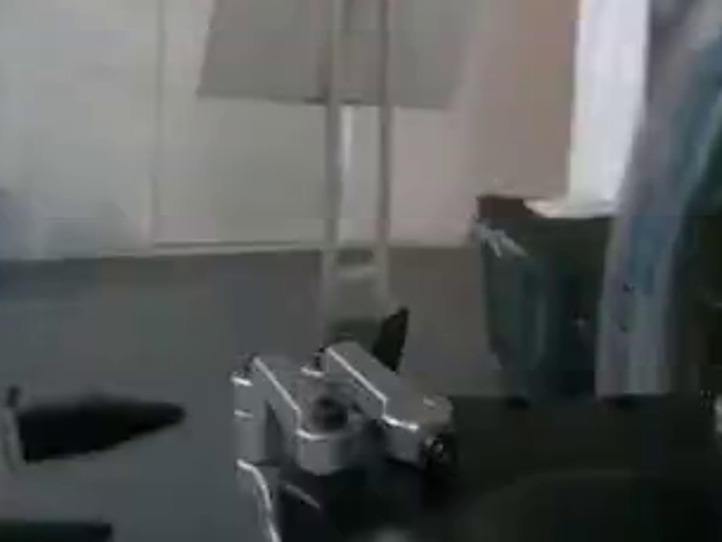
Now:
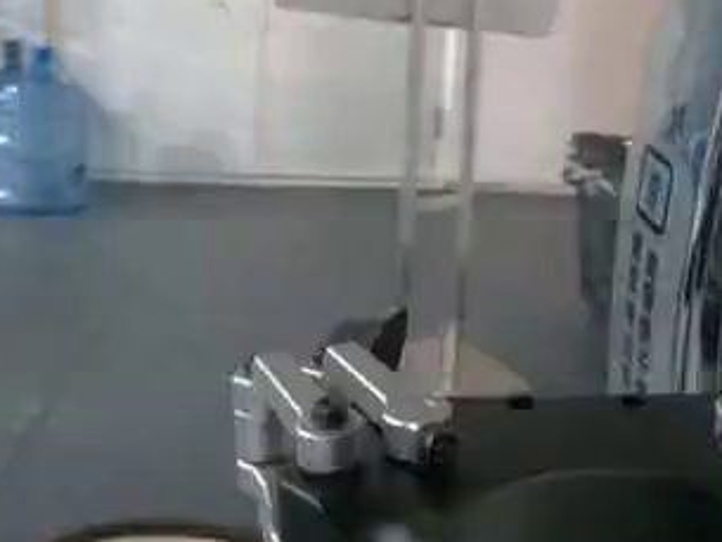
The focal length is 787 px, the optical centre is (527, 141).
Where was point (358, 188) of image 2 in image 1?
[259, 254]
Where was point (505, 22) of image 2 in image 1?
[412, 100]
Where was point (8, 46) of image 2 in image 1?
out of view
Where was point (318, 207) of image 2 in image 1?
[220, 276]
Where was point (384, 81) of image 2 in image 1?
[282, 147]
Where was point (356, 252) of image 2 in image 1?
[266, 321]
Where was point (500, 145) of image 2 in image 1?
[401, 205]
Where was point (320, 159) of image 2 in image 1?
[219, 228]
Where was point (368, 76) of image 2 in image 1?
[266, 143]
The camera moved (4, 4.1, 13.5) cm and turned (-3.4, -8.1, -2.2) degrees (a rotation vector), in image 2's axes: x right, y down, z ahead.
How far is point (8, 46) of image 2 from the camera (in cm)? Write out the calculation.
In image 1: out of view, so can't triangulate
Depth: about 258.4 cm
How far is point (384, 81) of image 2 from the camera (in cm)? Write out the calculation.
In image 1: (282, 147)
Lens distortion: small
Without the rotation = (282, 147) rotated by (3.4, 8.1, 2.2) degrees = (400, 94)
Parallax in x = 400 - 384 = 16 px
Pixels from centre = 400 - 527 = -127 px
Depth = (focal length * move right - pixels from centre * move ahead) / parallax = (787 * 4 - (-127) * 13.5) / 16 = (3148 - (-1714.5)) / 16 = 4862.5 / 16 = 303.9 cm
